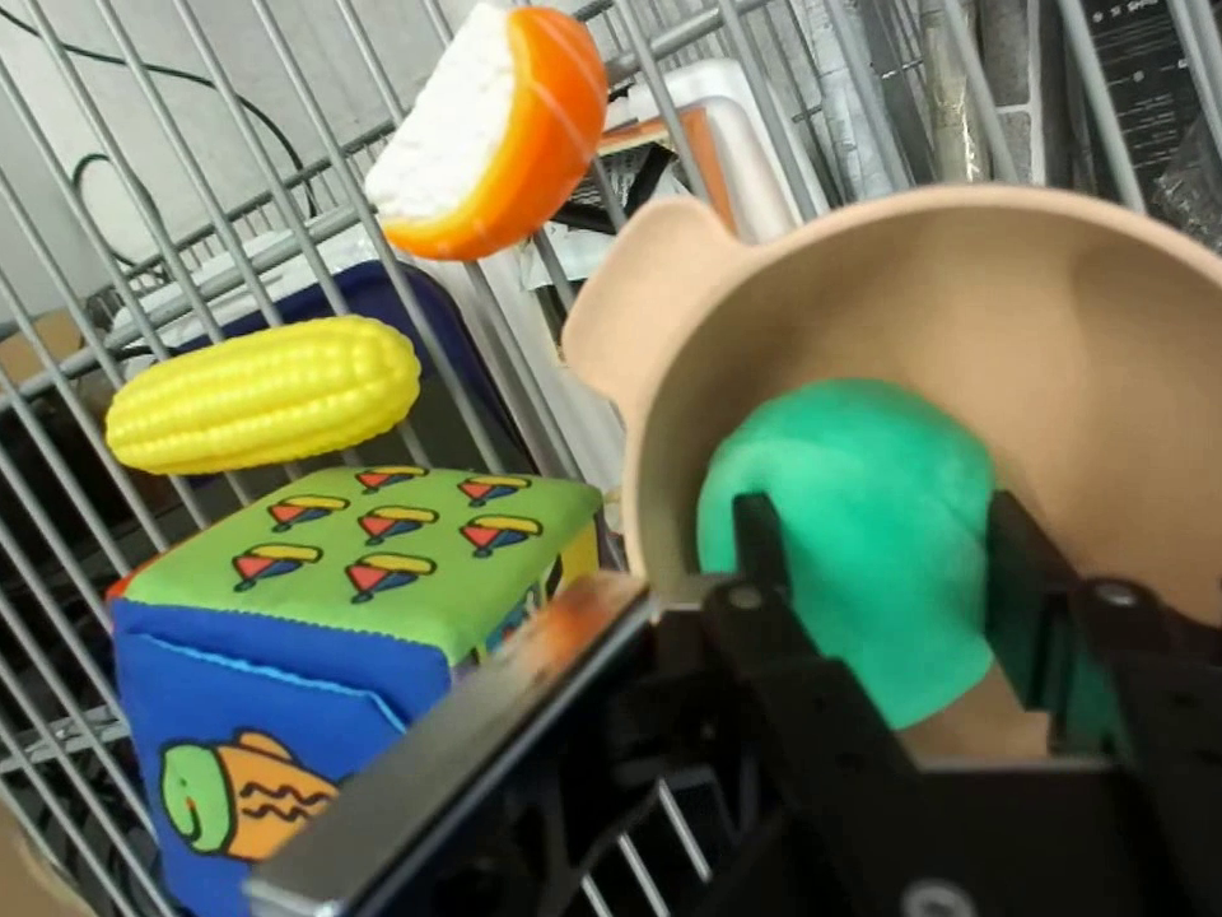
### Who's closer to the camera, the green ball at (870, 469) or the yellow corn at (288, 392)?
The green ball.

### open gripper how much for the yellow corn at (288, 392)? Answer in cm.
3.0 centimetres.

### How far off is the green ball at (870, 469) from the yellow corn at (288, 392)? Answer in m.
0.135 metres.

